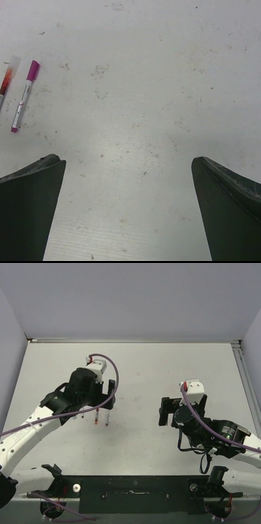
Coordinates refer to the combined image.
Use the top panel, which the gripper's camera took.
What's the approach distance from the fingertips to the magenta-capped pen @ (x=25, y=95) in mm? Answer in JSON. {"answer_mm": 251}
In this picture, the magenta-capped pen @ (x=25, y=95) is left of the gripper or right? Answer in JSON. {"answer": "left"}
